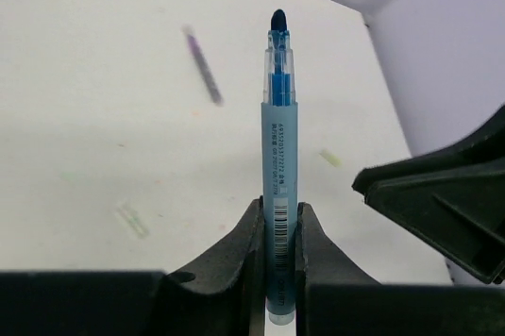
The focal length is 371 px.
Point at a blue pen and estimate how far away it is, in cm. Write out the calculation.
Position in the image: (280, 135)
Edges: (262, 167), (297, 167)
Apparent size = 297 − 262 = 35 px
Physical size ≈ 1.1 cm
Depth = focal length × physical size / apparent size = 371 × 1.1 / 35 = 11.7 cm
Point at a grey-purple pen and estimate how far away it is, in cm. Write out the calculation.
Position in the image: (203, 65)
Edges: (185, 27), (219, 105)
Apparent size = √((219 − 185)² + (105 − 27)²) = 85 px
Physical size ≈ 12.3 cm
Depth = focal length × physical size / apparent size = 371 × 12.3 / 85 = 53.7 cm
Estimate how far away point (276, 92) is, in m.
0.106
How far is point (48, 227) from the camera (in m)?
0.336
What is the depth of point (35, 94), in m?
0.364
